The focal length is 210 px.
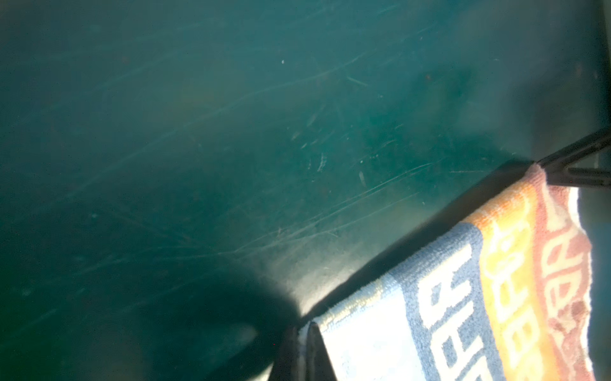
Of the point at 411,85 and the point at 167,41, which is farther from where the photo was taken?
the point at 411,85

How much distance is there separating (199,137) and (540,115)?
0.865 feet

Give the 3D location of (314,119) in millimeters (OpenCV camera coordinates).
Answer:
(6, -37, 102)

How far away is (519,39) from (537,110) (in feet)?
0.182

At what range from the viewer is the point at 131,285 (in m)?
0.077

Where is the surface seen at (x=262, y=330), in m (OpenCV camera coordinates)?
(-0.018, 0.054, 0.095)

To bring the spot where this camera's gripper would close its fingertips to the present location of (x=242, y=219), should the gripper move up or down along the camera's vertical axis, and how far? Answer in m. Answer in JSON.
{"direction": "up", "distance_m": 0.044}

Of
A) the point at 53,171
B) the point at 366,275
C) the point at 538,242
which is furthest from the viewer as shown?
the point at 538,242

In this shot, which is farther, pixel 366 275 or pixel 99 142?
pixel 366 275

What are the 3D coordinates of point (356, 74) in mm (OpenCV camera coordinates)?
(28, -62, 111)

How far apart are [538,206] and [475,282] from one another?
0.268 feet

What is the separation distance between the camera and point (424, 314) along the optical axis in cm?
11.5

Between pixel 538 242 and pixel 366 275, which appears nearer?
pixel 366 275

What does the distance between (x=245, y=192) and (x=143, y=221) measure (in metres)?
0.038

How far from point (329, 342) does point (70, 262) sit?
10.2 cm

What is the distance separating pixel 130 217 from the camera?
3.01 inches

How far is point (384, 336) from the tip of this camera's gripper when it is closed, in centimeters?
4.4

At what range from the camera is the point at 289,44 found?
9.7 centimetres

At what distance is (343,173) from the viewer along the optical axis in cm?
10.9

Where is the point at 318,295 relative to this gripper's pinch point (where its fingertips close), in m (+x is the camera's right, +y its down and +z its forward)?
(0.009, -0.008, 0.012)

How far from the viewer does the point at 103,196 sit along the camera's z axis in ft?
0.242

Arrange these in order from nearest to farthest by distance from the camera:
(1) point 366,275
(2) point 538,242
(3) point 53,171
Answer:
(3) point 53,171 → (1) point 366,275 → (2) point 538,242

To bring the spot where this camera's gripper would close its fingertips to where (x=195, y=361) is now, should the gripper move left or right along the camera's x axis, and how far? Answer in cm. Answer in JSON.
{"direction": "left", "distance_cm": 4.2}

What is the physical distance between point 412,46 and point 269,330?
0.536ft

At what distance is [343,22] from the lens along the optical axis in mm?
107

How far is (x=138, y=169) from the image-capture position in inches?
3.04

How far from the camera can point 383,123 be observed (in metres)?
0.118
